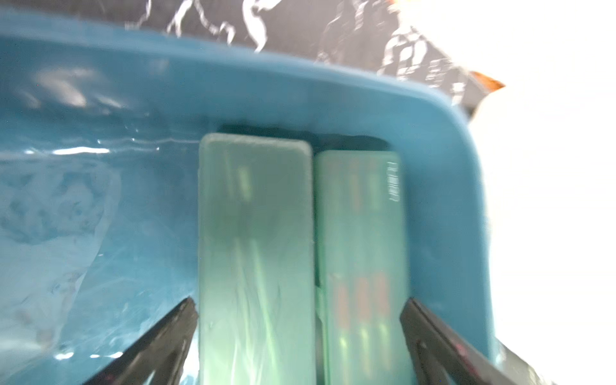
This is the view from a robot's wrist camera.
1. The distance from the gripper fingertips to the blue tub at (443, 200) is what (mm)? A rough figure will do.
108
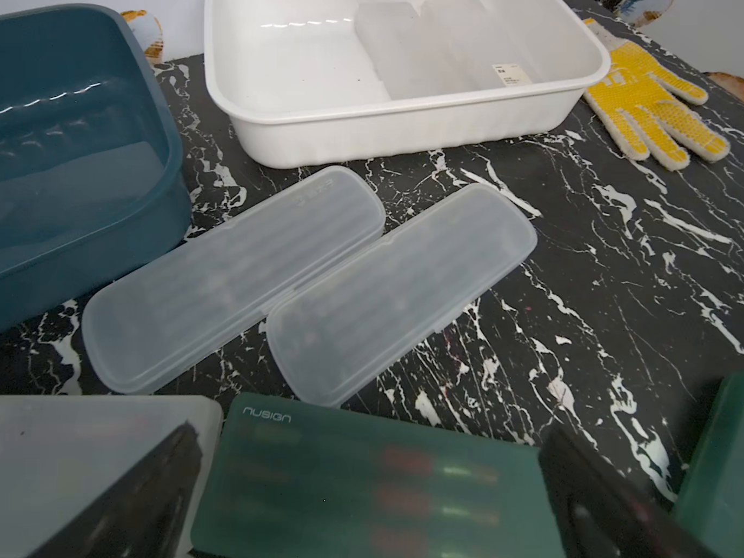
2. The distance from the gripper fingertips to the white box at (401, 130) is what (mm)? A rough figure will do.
242
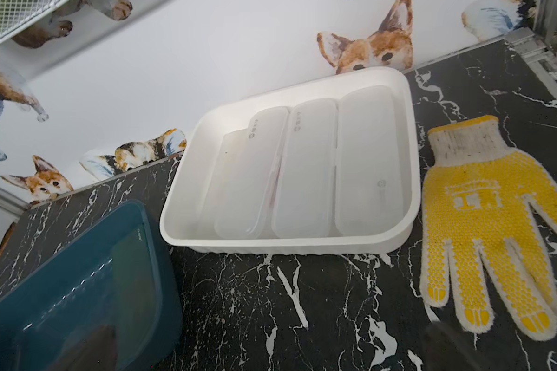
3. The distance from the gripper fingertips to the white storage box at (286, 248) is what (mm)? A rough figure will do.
267
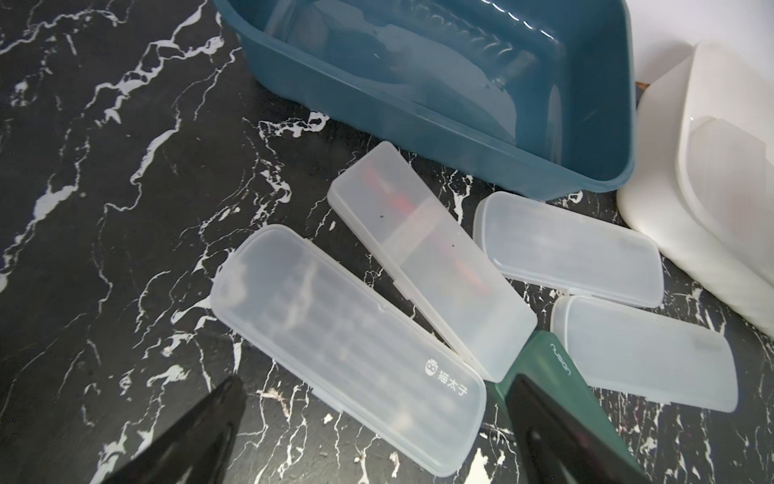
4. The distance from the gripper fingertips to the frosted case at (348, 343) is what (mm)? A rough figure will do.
110
